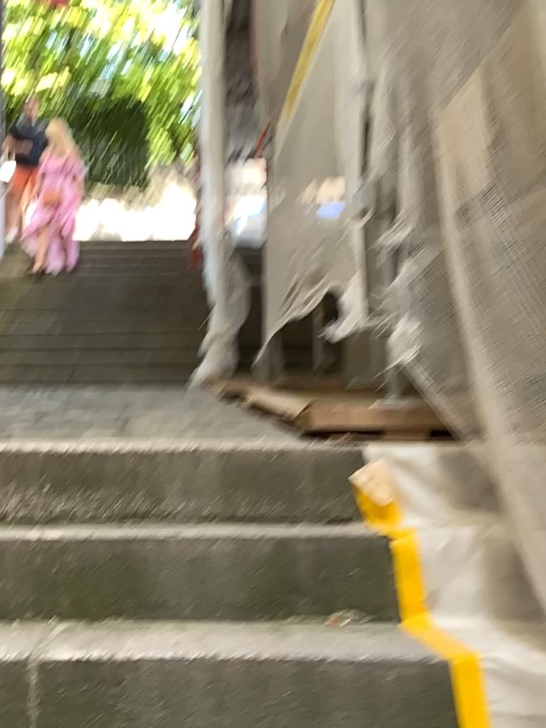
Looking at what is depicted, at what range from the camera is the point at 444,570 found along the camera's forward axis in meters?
2.00

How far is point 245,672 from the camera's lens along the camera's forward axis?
1.67m

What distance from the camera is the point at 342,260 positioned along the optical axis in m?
3.27

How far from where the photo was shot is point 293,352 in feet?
14.7

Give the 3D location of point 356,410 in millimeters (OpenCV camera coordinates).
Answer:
(203, 113, 2544)

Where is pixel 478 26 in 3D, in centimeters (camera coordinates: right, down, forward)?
(37, -61, 187)

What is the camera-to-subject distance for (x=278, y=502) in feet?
7.49

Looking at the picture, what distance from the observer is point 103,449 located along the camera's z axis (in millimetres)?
2236

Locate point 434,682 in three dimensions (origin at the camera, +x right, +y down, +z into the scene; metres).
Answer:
(0.25, 0.50, 1.68)

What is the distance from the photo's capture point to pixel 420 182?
2.27 metres

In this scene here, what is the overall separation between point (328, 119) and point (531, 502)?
2252 mm

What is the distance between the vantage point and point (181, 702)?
1663mm

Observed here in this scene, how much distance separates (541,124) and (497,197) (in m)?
0.19

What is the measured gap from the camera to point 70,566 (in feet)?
6.62

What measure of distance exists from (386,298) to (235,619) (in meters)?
1.01
